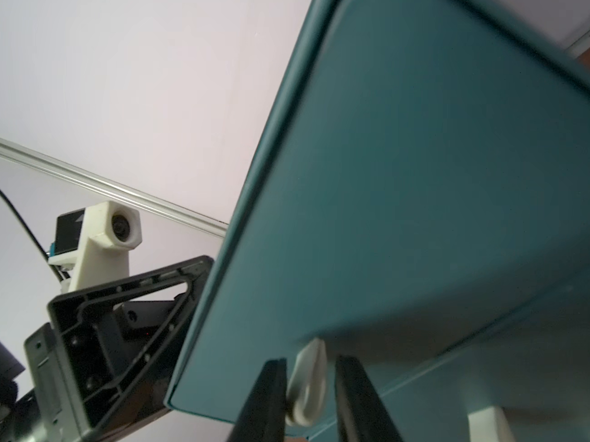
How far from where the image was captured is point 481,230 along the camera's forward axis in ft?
0.209

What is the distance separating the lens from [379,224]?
0.066 m

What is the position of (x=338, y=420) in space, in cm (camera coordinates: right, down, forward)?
(0.9, 4.0, 6.8)

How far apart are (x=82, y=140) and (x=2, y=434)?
580 mm

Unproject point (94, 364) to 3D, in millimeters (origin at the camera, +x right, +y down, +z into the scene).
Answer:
(-97, 64, 149)

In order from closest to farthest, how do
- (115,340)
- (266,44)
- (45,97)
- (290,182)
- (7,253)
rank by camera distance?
(290,182), (115,340), (266,44), (45,97), (7,253)

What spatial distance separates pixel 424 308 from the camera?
0.087m

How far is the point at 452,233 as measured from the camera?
2.57 inches

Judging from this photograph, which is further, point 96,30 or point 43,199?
point 43,199

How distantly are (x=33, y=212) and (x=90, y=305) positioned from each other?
67.8 centimetres

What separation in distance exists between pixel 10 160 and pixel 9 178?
0.125 feet

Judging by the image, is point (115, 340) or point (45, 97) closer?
point (115, 340)

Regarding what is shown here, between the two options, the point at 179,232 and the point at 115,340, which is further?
the point at 179,232

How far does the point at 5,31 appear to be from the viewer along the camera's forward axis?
17.18 inches

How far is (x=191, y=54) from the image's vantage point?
0.401m

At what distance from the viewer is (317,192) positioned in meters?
0.062

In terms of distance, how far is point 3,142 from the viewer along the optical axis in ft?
2.124

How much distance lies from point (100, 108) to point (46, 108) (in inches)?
4.92

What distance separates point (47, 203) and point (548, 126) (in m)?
0.848

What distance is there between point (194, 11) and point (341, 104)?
0.394 meters

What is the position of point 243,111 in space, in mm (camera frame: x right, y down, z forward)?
(-80, -162, 471)

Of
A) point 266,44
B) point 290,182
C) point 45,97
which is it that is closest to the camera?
point 290,182

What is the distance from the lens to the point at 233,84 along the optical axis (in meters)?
0.430
